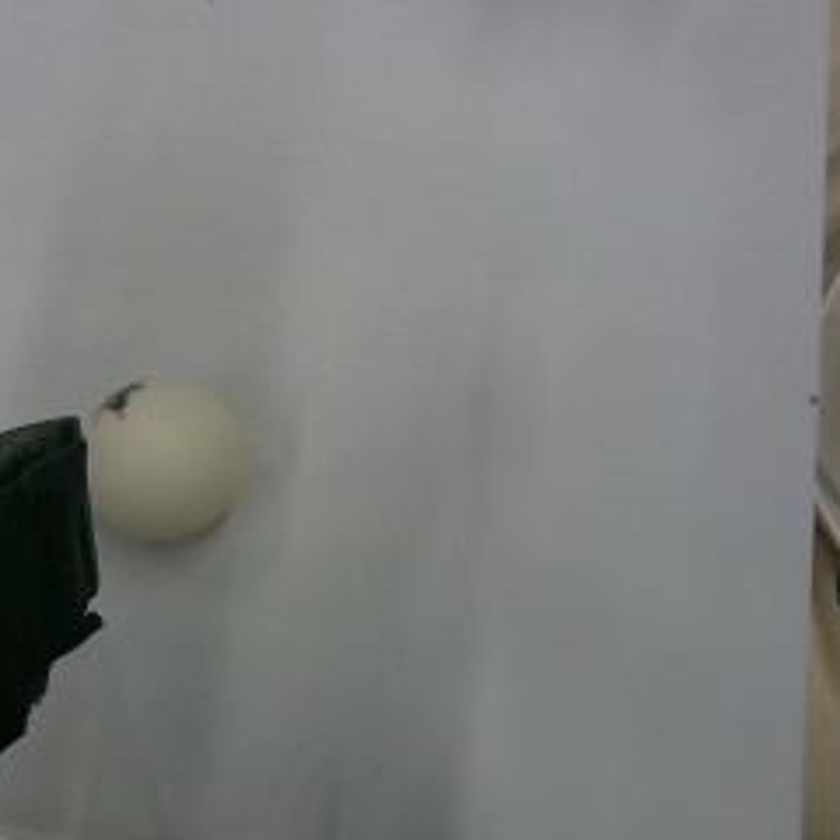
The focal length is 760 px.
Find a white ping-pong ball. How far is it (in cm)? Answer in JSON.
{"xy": [166, 442], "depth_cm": 17.7}
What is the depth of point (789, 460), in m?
0.212
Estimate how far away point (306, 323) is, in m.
0.218
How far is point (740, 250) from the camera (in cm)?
22.2
